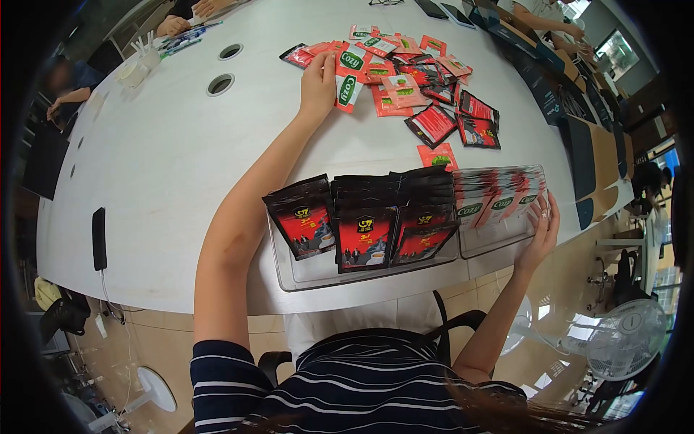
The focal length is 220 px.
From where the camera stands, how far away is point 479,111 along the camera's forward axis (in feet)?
1.152

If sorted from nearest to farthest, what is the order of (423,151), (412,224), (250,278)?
(412,224), (250,278), (423,151)

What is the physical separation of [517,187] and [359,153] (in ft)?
0.805

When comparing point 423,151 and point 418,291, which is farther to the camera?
point 423,151

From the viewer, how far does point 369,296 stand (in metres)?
0.292

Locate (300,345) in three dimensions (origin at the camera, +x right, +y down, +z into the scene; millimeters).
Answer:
(-114, 292, 430)

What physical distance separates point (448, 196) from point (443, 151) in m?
0.136

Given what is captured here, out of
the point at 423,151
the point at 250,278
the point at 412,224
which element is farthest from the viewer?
the point at 423,151

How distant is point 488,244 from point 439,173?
0.178 meters

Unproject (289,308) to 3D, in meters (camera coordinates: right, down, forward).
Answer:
(-0.085, 0.128, 0.279)

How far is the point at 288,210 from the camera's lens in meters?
0.222

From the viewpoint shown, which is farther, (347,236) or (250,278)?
(250,278)

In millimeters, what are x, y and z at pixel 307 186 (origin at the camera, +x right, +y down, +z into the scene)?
(-42, -28, 208)

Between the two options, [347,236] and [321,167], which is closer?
[347,236]

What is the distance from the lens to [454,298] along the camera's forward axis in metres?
0.998

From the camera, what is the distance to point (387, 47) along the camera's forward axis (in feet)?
1.170

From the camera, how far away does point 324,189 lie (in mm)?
213

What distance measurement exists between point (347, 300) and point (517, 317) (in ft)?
4.471

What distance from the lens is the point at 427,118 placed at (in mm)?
335

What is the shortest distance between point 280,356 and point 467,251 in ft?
1.589

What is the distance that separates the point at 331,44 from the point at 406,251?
422mm

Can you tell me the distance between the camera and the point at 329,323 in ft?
1.465

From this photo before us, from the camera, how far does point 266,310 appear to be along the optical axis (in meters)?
0.272
